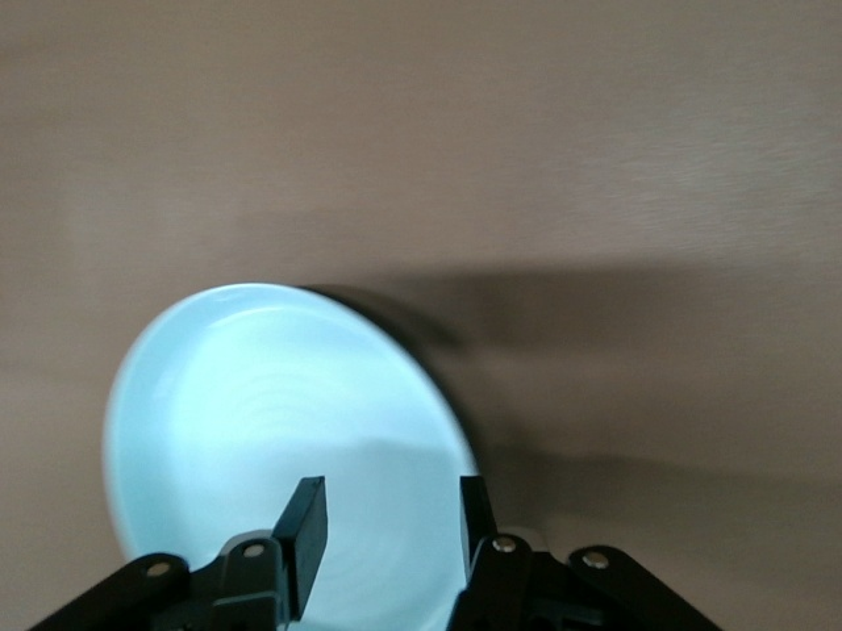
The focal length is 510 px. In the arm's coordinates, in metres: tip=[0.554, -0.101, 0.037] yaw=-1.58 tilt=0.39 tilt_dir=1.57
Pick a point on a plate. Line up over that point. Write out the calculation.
Plate: at (263, 408)
Going straight down, the gripper lands at: (420, 471)
Offset right in the image ~ -0.068 m
Offset up in the image ~ 0.018 m
Image right, in the arm's axes = (cos(yaw), sin(yaw)) = (cos(-1.58), sin(-1.58)) = (-0.009, -1.000)
Image up, in the arm's axes = (-sin(yaw), cos(yaw)) = (1.000, -0.009)
Move = offset right * image right + offset up * image up = -0.068 * (-0.009, -1.000) + 0.018 * (1.000, -0.009) = (0.019, 0.068) m
Goal = tip + move = (0.554, -0.101) + (0.019, 0.068) = (0.573, -0.033) m
Length of the move = sqrt(0.019**2 + 0.068**2) = 0.071 m
Lined up to begin with (within 0.02 m)? 0.071 >= 0.02, so no
